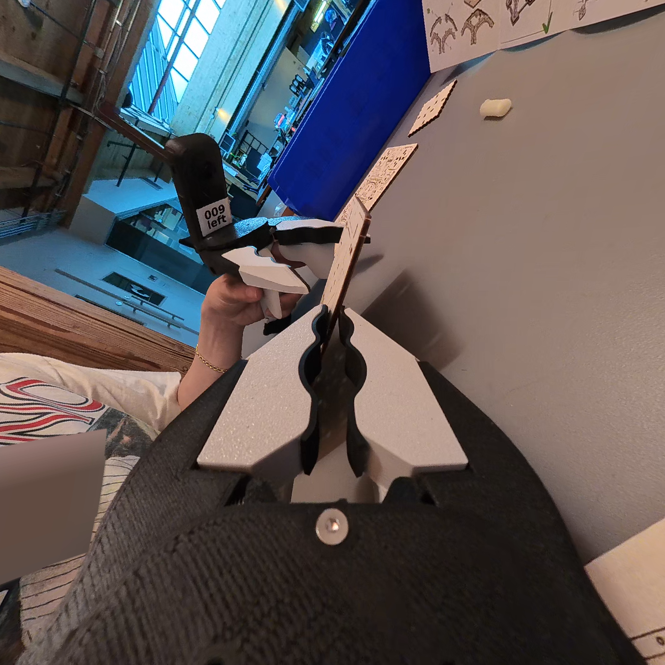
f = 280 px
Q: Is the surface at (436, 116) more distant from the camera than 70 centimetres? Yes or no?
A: No
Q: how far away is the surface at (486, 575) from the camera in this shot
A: The surface at (486, 575) sits about 4.4 centimetres away.
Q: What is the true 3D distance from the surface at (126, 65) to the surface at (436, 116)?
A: It comes to 552.5 centimetres.
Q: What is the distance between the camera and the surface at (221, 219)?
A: Estimated at 29.5 centimetres.
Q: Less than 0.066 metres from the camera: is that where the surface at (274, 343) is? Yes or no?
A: No
